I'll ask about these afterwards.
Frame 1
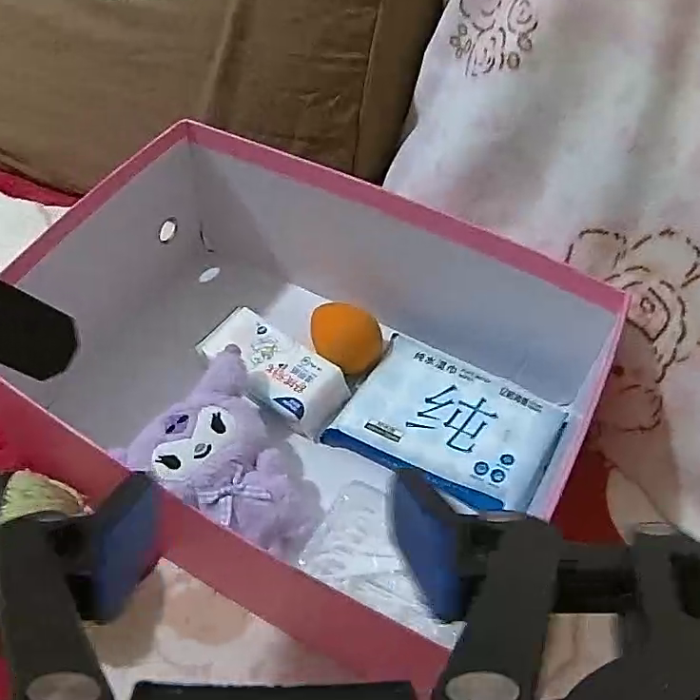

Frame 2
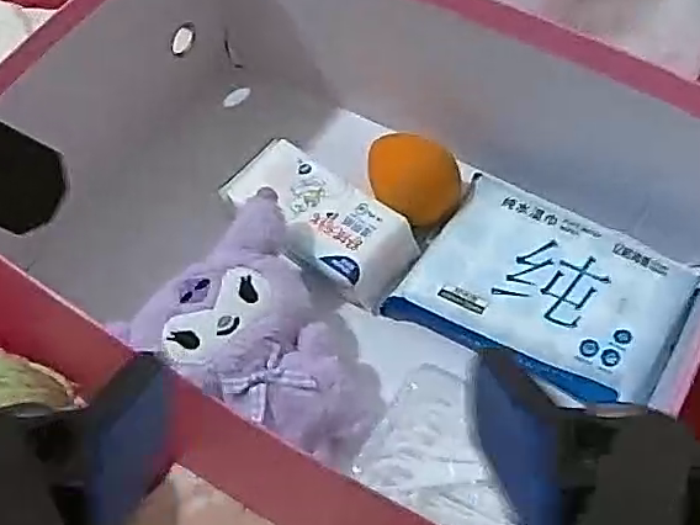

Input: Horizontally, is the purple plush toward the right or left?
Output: left
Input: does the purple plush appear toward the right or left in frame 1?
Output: left
